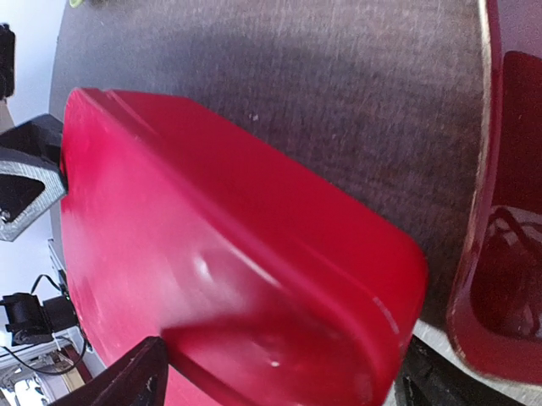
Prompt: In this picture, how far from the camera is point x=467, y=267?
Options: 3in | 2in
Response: 3in

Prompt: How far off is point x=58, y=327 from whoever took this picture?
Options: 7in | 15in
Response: 15in

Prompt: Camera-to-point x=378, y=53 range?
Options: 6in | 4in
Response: 4in

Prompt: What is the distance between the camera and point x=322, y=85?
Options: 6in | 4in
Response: 4in

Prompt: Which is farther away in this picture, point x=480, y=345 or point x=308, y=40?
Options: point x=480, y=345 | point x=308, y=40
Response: point x=308, y=40

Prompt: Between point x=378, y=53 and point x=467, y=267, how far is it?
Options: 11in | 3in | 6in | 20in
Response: 3in

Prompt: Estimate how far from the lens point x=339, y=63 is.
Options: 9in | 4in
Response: 4in

